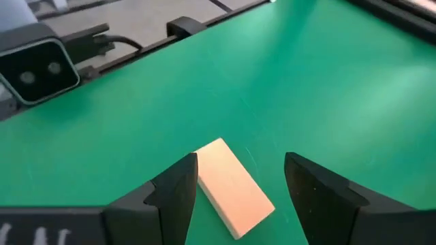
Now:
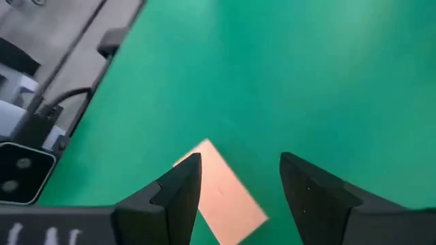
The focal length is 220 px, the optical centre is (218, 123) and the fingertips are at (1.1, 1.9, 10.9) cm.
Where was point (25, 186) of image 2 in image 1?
[38, 88]
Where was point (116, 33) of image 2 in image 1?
[192, 24]
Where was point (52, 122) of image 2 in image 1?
[98, 51]
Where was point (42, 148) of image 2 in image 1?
[74, 65]
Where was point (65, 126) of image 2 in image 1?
[102, 62]
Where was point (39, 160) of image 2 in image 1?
[65, 73]
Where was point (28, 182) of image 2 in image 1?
[42, 85]
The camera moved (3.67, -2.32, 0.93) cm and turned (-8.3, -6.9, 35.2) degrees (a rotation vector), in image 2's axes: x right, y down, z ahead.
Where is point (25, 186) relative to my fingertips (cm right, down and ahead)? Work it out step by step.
In image 1: (38, 88)
Lens distortion: small
Without the rotation = (38, 88) rotated by (8.3, 6.9, -35.2) degrees = (80, 156)
Parallax in x = 80 − 25 = 55 px
Pixels from centre = 80 − 218 = -138 px
Depth = (focal length × move right − pixels from centre × move ahead) / parallax = (220 × 3.67 − (-138) × 0.93) / 55 = (807.4 − (-128.34)) / 55 = 935.74 / 55 = 17.0 cm
Right of the camera ≈ -15.2 cm
Down from the camera ≈ 5.0 cm
From the fingertips = (right, down, depth) − fingertips = (-15.2, 5.0, 17.0) − (1.1, 1.9, 10.9) = (-16.3, 3.1, 6.1) cm
Between the fingers? no
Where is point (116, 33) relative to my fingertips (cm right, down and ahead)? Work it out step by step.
In image 1: (192, 24)
Lens distortion: small
Without the rotation = (192, 24) rotated by (8.3, 6.9, -35.2) degrees = (152, 15)
Parallax in x = 152 − 116 = 36 px
Pixels from centre = 152 − 218 = -66 px
Depth = (focal length × move right − pixels from centre × move ahead) / parallax = (220 × 3.67 − (-66) × 0.93) / 36 = (807.4 − (-61.38)) / 36 = 868.78 / 36 = 24.1 cm
Right of the camera ≈ -11.4 cm
Down from the camera ≈ -10.0 cm
From the fingertips = (right, down, depth) − fingertips = (-11.4, -10.0, 24.1) − (1.1, 1.9, 10.9) = (-12.5, -11.9, 13.2) cm
Between the fingers? no
